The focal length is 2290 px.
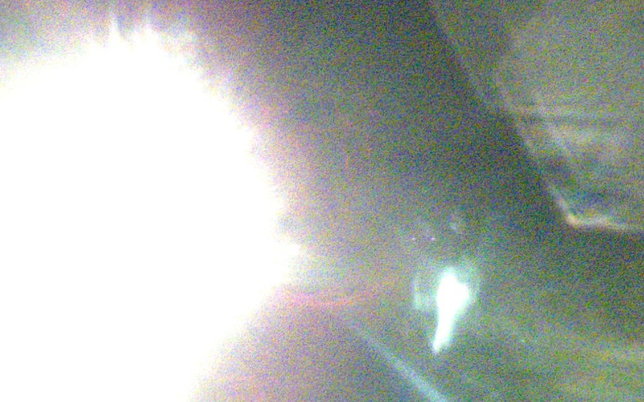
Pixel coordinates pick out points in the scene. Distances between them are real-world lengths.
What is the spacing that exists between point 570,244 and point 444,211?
2388 centimetres

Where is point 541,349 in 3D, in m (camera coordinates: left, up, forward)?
(-2.43, -1.64, 25.44)

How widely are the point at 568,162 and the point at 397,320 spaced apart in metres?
5.12

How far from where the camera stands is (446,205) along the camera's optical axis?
186ft

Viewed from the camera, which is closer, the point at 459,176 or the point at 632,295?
the point at 632,295

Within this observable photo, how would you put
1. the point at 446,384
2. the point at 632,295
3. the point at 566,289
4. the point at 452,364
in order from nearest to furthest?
the point at 446,384 < the point at 452,364 < the point at 632,295 < the point at 566,289

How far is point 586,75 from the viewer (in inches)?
1589

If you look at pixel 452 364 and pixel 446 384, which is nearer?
pixel 446 384

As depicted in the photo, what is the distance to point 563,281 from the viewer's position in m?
29.7

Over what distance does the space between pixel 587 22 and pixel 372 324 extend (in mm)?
9755

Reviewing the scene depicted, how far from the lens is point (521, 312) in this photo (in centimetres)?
2819

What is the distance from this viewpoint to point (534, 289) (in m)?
30.4

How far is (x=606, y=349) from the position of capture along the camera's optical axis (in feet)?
77.0

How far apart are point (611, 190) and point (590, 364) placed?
6344 mm

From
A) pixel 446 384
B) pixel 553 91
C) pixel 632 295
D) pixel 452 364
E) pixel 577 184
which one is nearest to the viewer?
pixel 446 384

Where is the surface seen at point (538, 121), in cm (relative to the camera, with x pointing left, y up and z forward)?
(-413, 150, 4381)

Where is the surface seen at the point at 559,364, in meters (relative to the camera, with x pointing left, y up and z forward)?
(-2.45, -1.67, 23.61)

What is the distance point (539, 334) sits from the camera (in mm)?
25885

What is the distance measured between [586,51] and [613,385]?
62.7 feet

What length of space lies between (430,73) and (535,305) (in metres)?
32.6

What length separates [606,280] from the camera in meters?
26.7

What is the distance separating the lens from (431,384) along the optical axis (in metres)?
21.3
